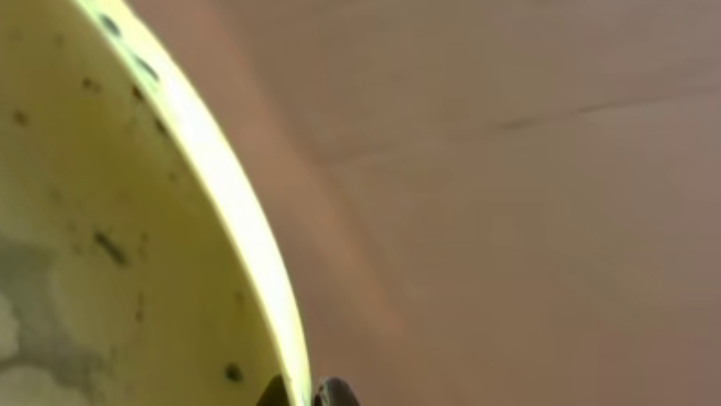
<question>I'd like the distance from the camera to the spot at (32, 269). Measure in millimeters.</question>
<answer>Roughly 97 mm from the viewpoint.</answer>
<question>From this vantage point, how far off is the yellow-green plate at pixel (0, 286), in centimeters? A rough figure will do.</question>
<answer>About 10 cm from the camera.</answer>
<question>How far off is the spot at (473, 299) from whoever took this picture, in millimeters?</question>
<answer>That's 491 mm.</answer>
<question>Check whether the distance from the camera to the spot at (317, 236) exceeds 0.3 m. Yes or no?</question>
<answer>Yes.</answer>
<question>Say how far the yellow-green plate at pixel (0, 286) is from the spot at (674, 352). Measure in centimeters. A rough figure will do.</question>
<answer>~47 cm</answer>
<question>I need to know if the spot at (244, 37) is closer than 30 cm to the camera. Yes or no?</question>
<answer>No.</answer>
